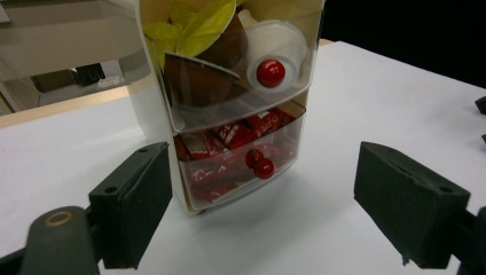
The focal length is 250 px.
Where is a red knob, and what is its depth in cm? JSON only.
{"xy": [271, 72], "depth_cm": 14.3}
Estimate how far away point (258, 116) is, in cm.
21.7
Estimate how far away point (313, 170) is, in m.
0.274
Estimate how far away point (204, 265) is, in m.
0.196
